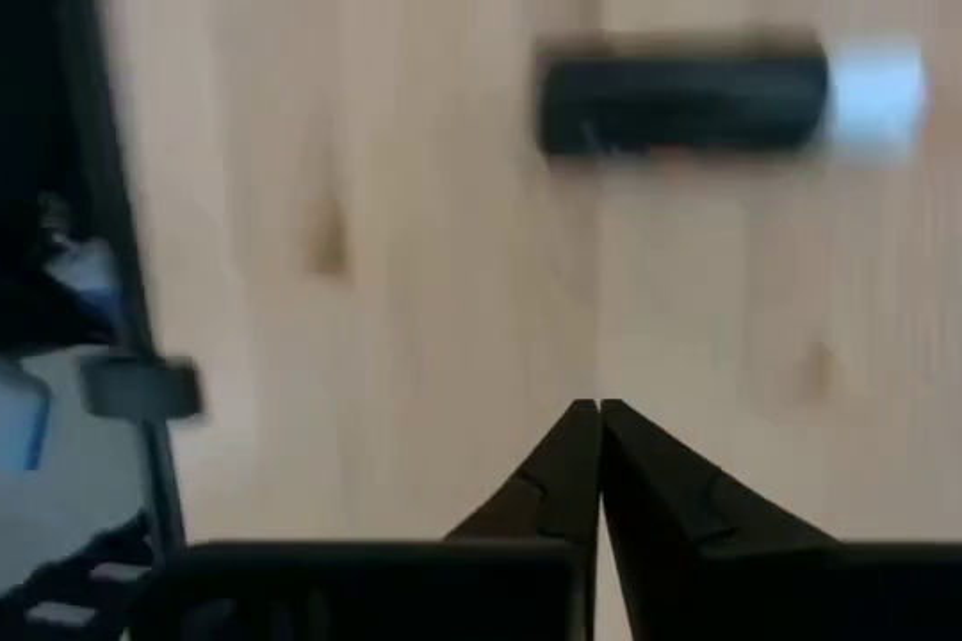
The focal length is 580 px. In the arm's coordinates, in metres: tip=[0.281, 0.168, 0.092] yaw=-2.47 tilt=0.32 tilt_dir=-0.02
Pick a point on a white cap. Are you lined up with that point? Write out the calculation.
White cap: at (877, 100)
Going straight down, the gripper lands at: (636, 339)
Gap right in the picture ≈ 0.067 m
Gap up in the picture ≈ 0.075 m
Picture right, in the arm's axes = (cos(yaw), sin(yaw)) = (cos(-2.47), sin(-2.47)) = (-0.783, -0.622)
Picture up, in the arm's axes = (-sin(yaw), cos(yaw)) = (0.622, -0.783)
Move = gap right × picture right + gap up × picture up = 0.067 × (-0.783, -0.622) + 0.075 × (0.622, -0.783) = (-0.006, -0.100) m
New position = tip + move = (0.281, 0.168) + (-0.006, -0.100) = (0.275, 0.068) m
Length of the move = √((-0.006)² + (-0.100)²) = 0.100 m
Lined up (within 0.02 m)? 0.100 ≥ 0.02, so no
